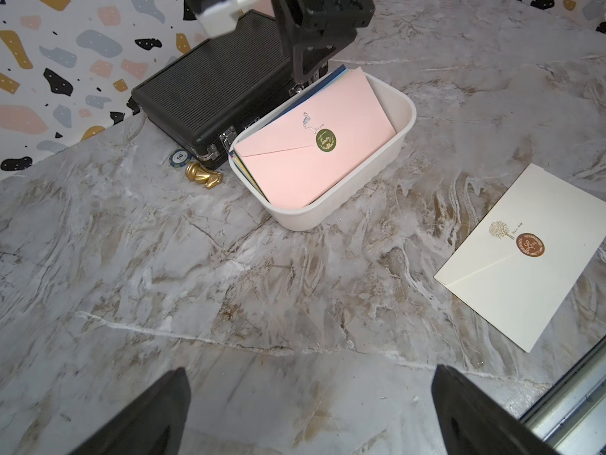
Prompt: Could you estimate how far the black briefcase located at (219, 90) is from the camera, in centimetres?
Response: 41.7 cm

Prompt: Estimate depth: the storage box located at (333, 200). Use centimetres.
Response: 31.9 cm

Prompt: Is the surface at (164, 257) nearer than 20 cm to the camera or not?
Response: no

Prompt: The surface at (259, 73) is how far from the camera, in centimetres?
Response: 42.3 cm

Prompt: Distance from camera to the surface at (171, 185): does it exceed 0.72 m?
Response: no

